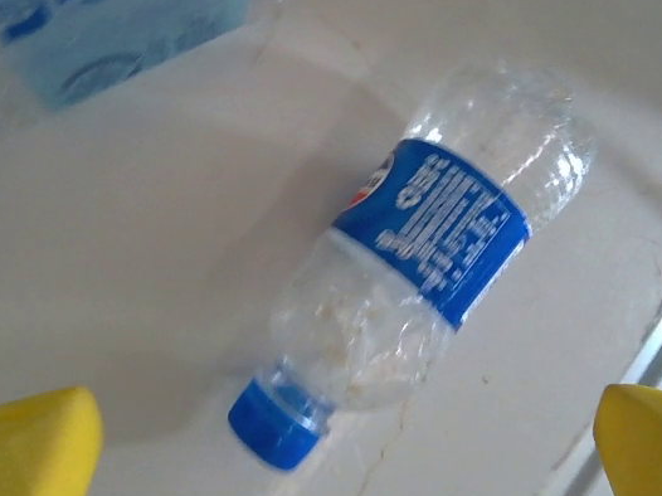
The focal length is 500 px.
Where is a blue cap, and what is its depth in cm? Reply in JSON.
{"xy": [274, 423], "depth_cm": 15.2}
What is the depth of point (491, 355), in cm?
21.3
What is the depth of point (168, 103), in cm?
18.7
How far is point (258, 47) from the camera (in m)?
0.198
